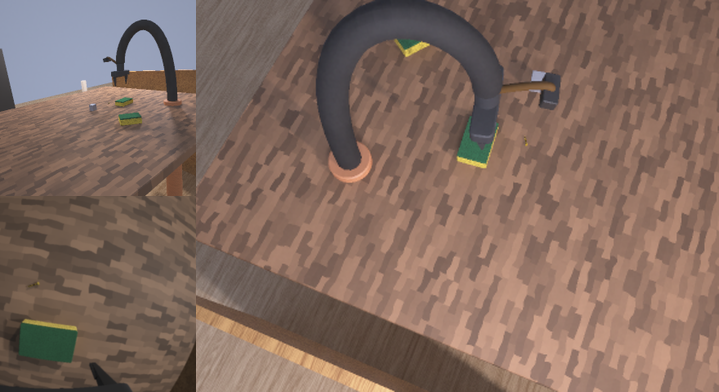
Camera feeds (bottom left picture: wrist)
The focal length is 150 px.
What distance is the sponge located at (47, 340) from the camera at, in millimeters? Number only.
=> 227
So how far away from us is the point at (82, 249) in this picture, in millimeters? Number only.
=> 255
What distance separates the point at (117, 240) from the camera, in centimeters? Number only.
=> 27.0
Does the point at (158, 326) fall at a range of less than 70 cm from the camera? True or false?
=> true
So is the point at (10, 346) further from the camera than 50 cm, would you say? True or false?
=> false
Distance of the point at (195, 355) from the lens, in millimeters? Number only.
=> 433
